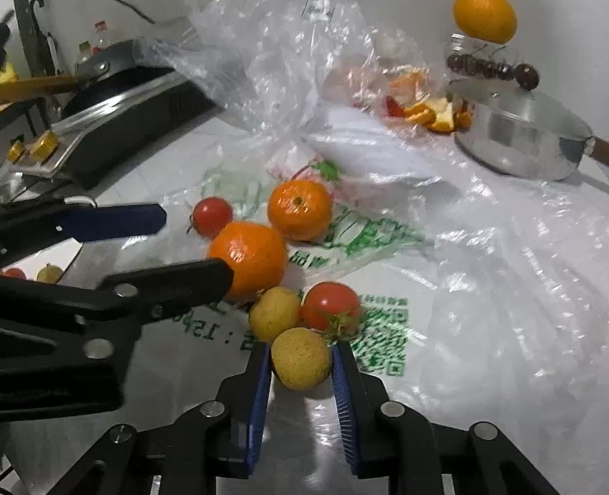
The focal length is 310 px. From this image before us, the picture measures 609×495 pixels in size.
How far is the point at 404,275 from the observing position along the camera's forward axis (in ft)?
0.57

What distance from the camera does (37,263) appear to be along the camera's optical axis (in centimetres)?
21.7

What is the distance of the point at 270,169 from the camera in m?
0.21

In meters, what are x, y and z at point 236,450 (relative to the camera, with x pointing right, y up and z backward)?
(-0.017, -0.050, -0.063)

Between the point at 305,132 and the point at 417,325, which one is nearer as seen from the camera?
the point at 417,325

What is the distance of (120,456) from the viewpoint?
0.05 m

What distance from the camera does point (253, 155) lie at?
7.89 inches

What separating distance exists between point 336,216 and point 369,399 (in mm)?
145

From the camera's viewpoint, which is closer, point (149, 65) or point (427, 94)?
point (427, 94)

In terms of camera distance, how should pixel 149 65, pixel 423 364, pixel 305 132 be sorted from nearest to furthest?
1. pixel 423 364
2. pixel 305 132
3. pixel 149 65

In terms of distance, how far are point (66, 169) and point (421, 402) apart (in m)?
0.38

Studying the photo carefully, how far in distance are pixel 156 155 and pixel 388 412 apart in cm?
39.9

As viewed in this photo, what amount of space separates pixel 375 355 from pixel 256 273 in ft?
0.23

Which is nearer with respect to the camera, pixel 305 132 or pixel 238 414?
pixel 238 414

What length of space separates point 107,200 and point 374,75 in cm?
31.7

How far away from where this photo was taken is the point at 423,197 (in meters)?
0.17

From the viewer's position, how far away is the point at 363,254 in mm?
188

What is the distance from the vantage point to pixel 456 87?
0.888ft

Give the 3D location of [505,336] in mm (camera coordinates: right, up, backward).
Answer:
(98, -42, -124)

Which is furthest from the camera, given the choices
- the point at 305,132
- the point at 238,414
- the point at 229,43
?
the point at 229,43

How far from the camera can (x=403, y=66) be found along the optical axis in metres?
0.34

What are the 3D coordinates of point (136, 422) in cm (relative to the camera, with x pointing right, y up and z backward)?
(-8.3, -8.5, -11.8)

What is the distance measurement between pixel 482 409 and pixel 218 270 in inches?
5.00
